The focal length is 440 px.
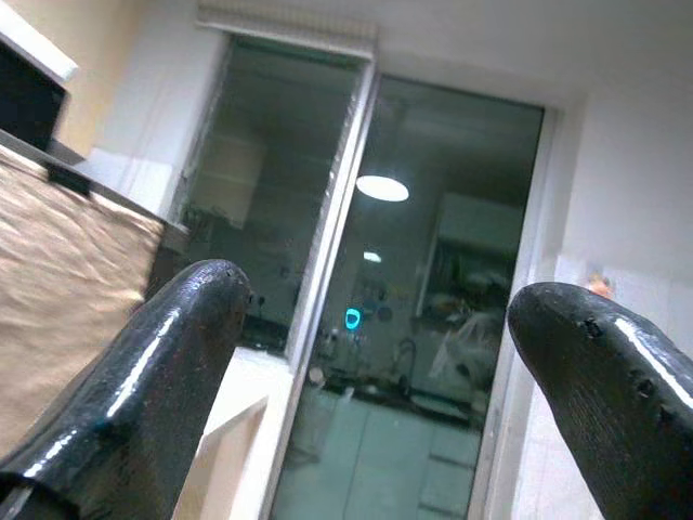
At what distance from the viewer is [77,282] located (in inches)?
17.69

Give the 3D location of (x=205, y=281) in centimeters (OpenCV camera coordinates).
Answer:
(-2.7, 0.5, 8.6)

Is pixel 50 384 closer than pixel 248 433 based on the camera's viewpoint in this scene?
Yes

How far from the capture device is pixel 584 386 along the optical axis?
0.07m

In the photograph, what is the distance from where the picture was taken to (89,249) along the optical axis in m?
0.46

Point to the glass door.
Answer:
(433, 325)

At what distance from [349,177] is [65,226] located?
0.94m

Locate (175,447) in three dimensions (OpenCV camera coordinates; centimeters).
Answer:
(-2.7, 3.1, 7.0)

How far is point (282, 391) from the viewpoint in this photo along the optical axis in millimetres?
1174

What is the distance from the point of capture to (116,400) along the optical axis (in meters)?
0.06

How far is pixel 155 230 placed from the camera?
0.57 m

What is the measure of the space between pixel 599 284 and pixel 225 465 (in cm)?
97.1

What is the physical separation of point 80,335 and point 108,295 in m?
0.06

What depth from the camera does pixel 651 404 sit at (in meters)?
0.06

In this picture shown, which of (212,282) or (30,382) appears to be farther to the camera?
(30,382)

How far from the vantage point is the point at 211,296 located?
3.29 inches

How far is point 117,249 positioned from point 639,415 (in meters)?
0.54

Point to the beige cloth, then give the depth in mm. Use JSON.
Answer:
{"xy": [64, 248], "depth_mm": 423}

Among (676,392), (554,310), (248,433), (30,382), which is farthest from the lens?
(248,433)
